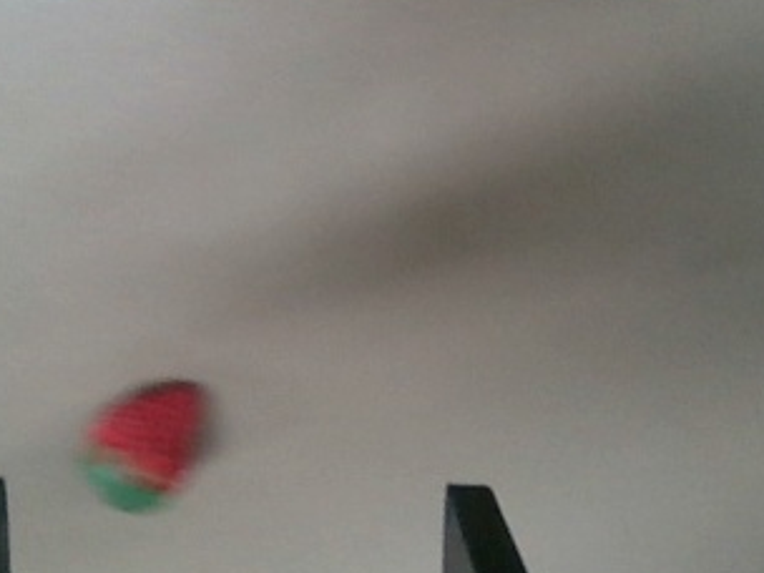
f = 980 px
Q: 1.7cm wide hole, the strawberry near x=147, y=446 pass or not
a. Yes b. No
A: b
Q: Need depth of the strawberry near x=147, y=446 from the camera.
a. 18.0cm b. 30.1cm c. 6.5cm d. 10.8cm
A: b
